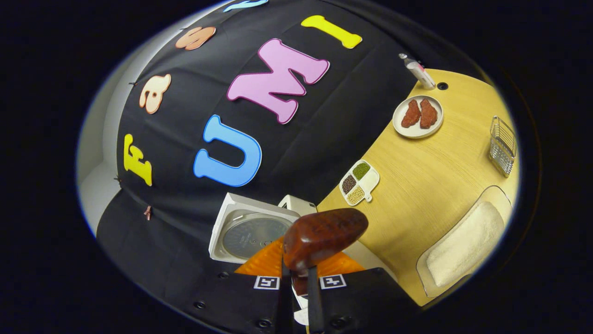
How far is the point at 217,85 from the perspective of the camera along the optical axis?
1.513ft

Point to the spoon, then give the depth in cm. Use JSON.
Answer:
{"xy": [325, 234], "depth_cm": 6.8}

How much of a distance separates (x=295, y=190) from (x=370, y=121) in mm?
517

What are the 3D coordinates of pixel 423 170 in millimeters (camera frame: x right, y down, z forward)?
(359, 8, 311)

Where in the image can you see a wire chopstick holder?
(502, 144)

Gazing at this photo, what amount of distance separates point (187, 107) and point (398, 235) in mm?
938

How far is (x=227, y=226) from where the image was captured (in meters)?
0.30

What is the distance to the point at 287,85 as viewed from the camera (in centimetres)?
50.1

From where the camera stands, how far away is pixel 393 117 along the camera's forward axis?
1.499 ft

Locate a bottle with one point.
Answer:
[418, 71]

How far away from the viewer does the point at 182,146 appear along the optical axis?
546 millimetres

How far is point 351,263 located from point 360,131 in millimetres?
642

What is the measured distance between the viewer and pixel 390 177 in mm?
415

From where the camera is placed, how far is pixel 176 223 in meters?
0.63

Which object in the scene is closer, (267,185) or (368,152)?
(368,152)

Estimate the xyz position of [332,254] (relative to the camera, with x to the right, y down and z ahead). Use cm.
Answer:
(2.1, 5.8, 7.2)

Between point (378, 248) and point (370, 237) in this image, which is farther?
point (370, 237)

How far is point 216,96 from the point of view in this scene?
1.590ft

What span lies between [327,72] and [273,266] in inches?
26.22

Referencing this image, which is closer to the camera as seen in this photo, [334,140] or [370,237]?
[370,237]
